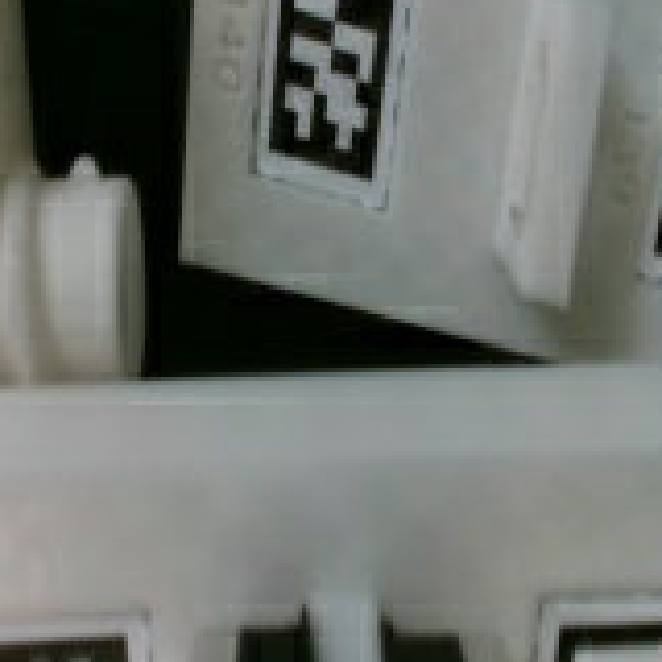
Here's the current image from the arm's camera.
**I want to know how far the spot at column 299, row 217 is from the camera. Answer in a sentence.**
It's about 4.9 inches away.

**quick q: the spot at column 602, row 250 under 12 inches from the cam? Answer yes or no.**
Yes

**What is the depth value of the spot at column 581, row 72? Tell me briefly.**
4.1 inches, roughly.

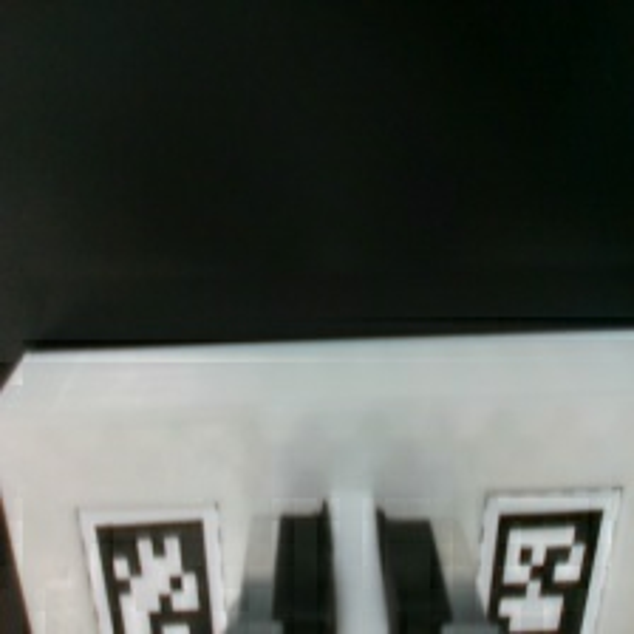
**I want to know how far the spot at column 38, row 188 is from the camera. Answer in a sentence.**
It's about 3.2 inches away.

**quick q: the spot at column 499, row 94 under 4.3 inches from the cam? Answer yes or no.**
Yes

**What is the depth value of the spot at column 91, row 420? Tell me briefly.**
3.9 inches, roughly.

